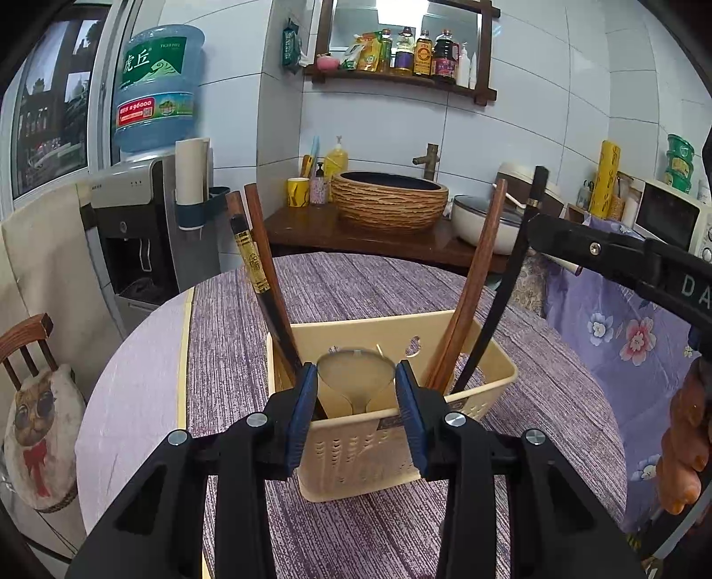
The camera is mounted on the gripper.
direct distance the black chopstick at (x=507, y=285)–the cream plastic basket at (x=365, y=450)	12cm
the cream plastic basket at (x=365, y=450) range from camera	14cm
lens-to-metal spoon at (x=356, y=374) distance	15cm
